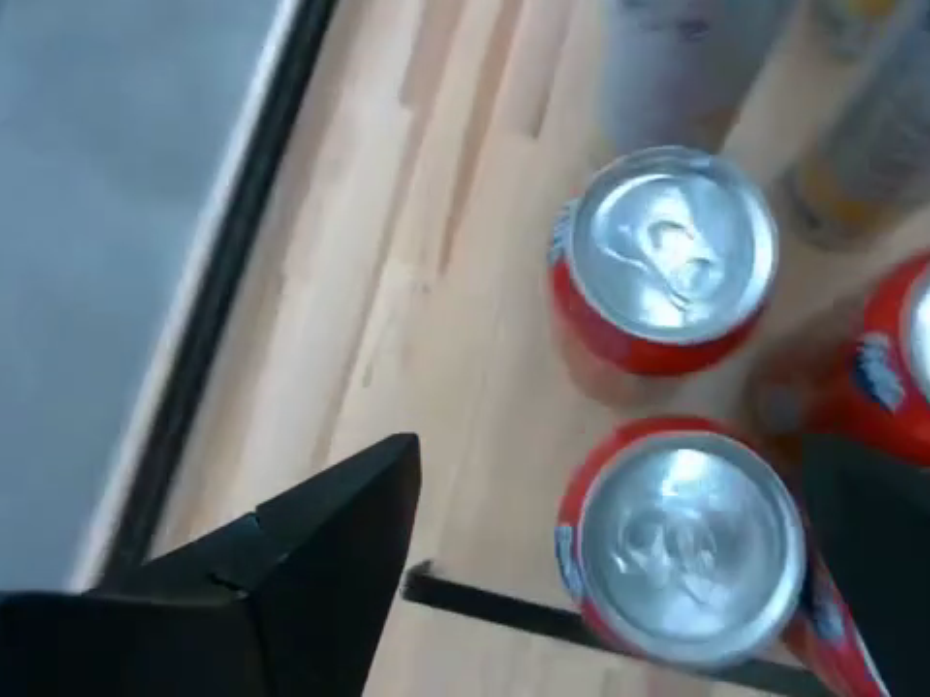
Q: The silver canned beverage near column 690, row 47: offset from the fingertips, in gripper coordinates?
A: Move 26mm to the right, 76mm up and 94mm forward.
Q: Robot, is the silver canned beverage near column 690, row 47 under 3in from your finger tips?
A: No.
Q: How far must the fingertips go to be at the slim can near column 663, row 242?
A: 75mm away.
